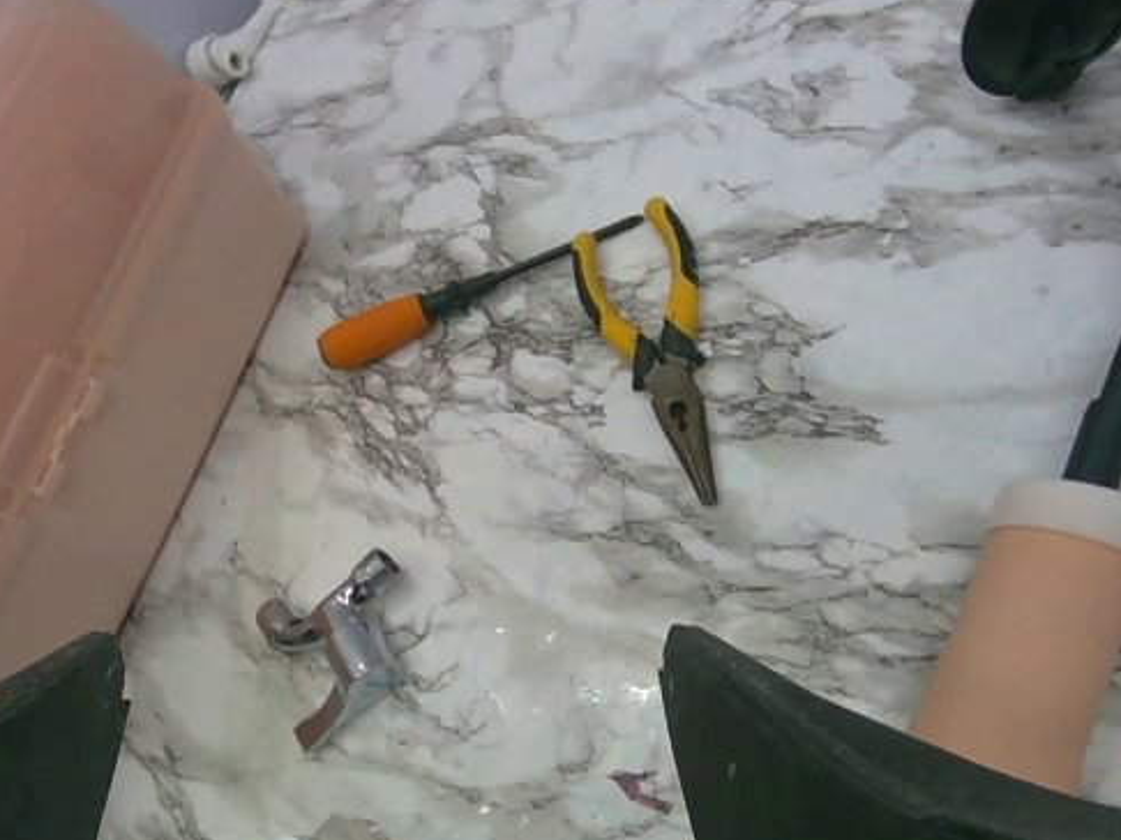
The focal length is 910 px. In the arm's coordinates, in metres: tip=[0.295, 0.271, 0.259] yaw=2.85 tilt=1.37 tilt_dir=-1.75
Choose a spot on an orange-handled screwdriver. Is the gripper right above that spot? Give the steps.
Orange-handled screwdriver: at (384, 328)
Spot straight below the gripper: (740, 831)
Gap right in the picture ≈ -0.140 m
Gap up in the picture ≈ 0.272 m
Picture right, in the arm's axes = (cos(yaw), sin(yaw)) = (cos(2.85), sin(2.85)) = (-0.958, 0.287)
Picture up, in the arm's axes = (-sin(yaw), cos(yaw)) = (-0.287, -0.958)
Move = gap right × picture right + gap up × picture up = -0.140 × (-0.958, 0.287) + 0.272 × (-0.287, -0.958) = (0.056, -0.301) m
Target = tip + move = (0.295, 0.271) + (0.056, -0.301) = (0.351, -0.030) m
Length of the move = √(0.056² + (-0.301)²) = 0.306 m
Lined up (within 0.02 m)? 0.306 ≥ 0.02, so no
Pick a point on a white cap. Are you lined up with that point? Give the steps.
White cap: at (1080, 511)
Spot straight below the gripper: (740, 831)
Gap right in the picture ≈ 0.128 m
Gap up in the picture ≈ 0.078 m
Picture right, in the arm's axes = (cos(yaw), sin(yaw)) = (cos(2.85), sin(2.85)) = (-0.958, 0.287)
Picture up, in the arm's axes = (-sin(yaw), cos(yaw)) = (-0.287, -0.958)
Move = gap right × picture right + gap up × picture up = 0.128 × (-0.958, 0.287) + 0.078 × (-0.287, -0.958) = (-0.145, -0.038) m
Target = tip + move = (0.295, 0.271) + (-0.145, -0.038) = (0.150, 0.233) m
Length of the move = √((-0.145)² + (-0.038)²) = 0.150 m
Lined up (within 0.02 m)? 0.150 ≥ 0.02, so no
